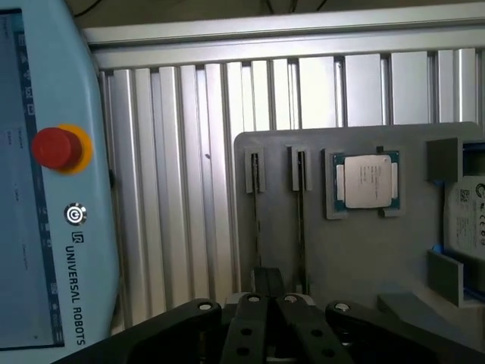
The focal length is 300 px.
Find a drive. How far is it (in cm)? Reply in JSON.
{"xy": [466, 213], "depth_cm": 22.0}
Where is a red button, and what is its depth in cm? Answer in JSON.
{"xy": [54, 147], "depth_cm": 20.2}
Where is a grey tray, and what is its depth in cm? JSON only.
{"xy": [356, 257], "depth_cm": 25.5}
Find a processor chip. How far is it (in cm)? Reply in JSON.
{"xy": [367, 183], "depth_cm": 23.8}
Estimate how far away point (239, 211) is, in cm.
25.7
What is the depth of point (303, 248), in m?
0.252
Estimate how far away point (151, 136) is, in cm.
26.2
